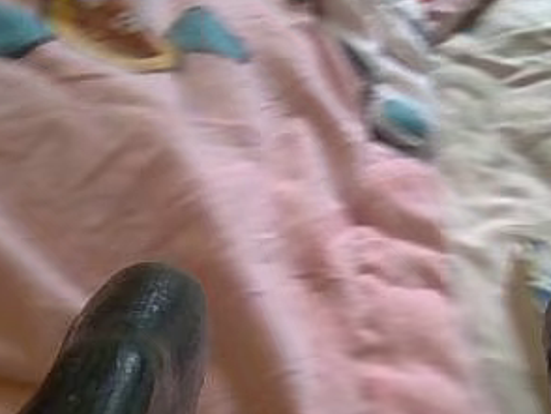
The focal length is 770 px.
How far does pixel (372, 347) lie from the point of view of this shot?
a) 0.281 m
b) 1.871 m
c) 0.994 m
d) 0.528 m

a) 0.281 m

Can you tell how far pixel (85, 81) is from the camera?
a) 0.228 m
b) 0.327 m

b) 0.327 m

dist pixel (372, 347) to pixel (128, 351)?
a) 0.216 m
b) 0.056 m
c) 0.110 m

a) 0.216 m

pixel (381, 323) or pixel (407, 246) nearer to camera
a) pixel (381, 323)
b) pixel (407, 246)

a) pixel (381, 323)

